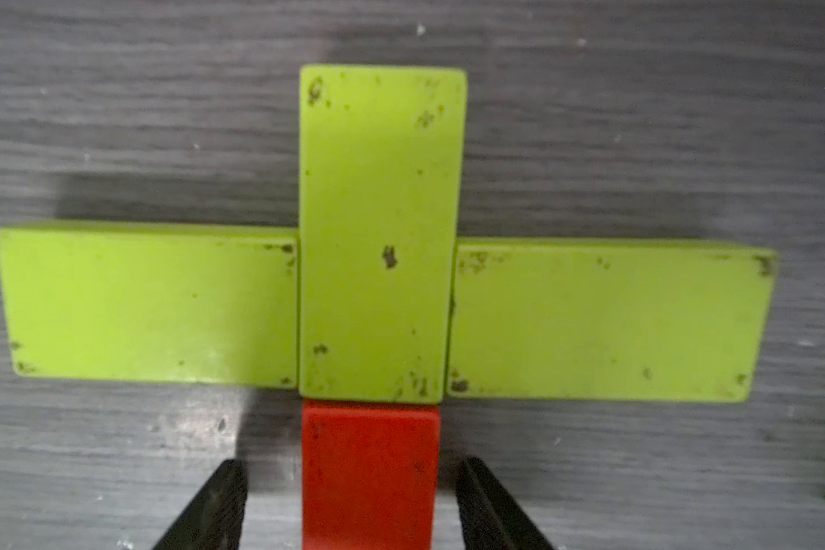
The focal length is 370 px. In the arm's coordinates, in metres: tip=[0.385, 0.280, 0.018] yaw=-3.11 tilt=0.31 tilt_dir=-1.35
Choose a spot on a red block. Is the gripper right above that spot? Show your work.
Red block: at (369, 493)
Spot straight below the gripper: (359, 477)
Offset right in the picture ~ 0.002 m
Offset up in the picture ~ 0.009 m (as if seen from straight overhead; perspective puts the point's pixel below the landing spot)
Picture right, in the arm's axes = (cos(yaw), sin(yaw)) = (cos(-3.11), sin(-3.11)) = (-1.000, -0.032)
Picture up, in the arm's axes = (-sin(yaw), cos(yaw)) = (0.032, -1.000)
Move = offset right * picture right + offset up * picture up = 0.002 * (-1.000, -0.032) + 0.009 * (0.032, -1.000) = (-0.002, -0.009) m
Target = tip + move = (0.385, 0.280) + (-0.002, -0.009) = (0.383, 0.271) m
Length of the move = sqrt((-0.002)**2 + (-0.009)**2) = 0.009 m
Lined up (within 0.02 m)? 0.009 < 0.02, so yes
